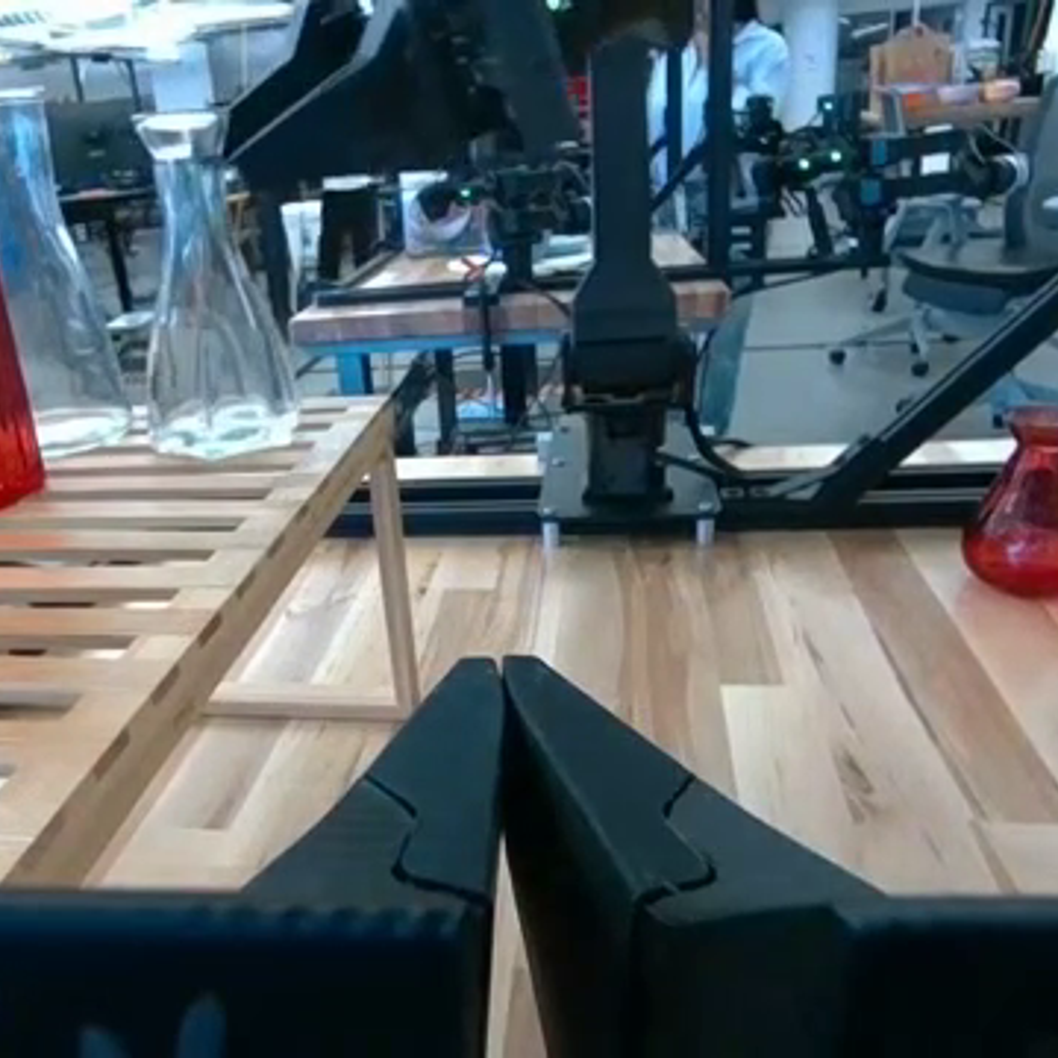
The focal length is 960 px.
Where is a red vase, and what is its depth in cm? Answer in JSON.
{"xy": [1033, 527], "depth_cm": 54.2}
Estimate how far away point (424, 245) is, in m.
2.216
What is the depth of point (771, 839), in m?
0.065
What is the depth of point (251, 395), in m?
0.386
